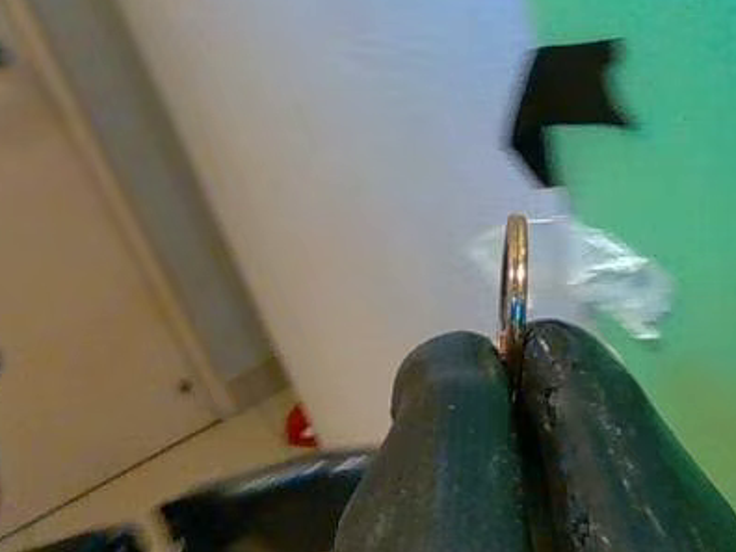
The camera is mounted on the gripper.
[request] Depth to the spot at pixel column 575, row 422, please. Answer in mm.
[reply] ~69 millimetres
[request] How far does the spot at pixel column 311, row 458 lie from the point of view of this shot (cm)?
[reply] ~18.4 centimetres
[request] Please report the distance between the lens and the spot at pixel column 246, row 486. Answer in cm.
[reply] ~18.3 centimetres
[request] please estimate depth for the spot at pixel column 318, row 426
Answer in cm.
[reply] ~70.9 centimetres
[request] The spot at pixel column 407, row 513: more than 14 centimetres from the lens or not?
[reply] No
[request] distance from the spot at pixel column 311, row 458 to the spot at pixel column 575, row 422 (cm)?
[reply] ~12.3 centimetres
